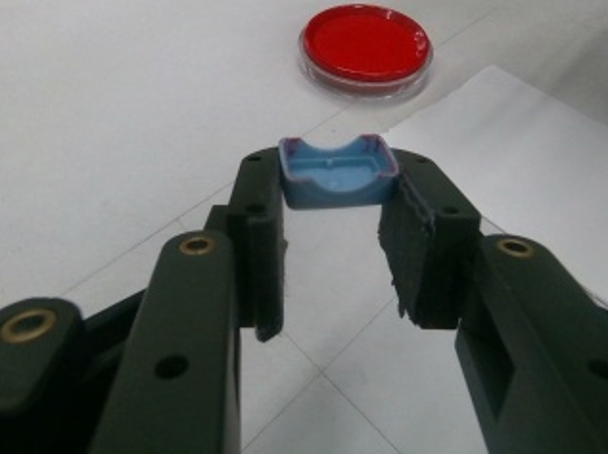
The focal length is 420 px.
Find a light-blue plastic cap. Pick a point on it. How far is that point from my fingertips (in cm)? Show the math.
Where the fingertips would meet: at (323, 206), depth ≈ 10.8 cm
Light-blue plastic cap: at (338, 173), depth ≈ 8.4 cm
Ahead = object depth - fingertip depth = 8.4 - 10.8 = -2.4 cm
Right of the fingertips ≈ 0.2 cm
Down from the fingertips ≈ -0.6 cm
Straight-line distance = √(ahead² + right² + down²) = √((-2.4)² + 0.2² + (-0.6)²) = 2.5 cm
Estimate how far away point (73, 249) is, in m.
0.18
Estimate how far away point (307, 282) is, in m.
0.17
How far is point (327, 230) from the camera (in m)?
0.19
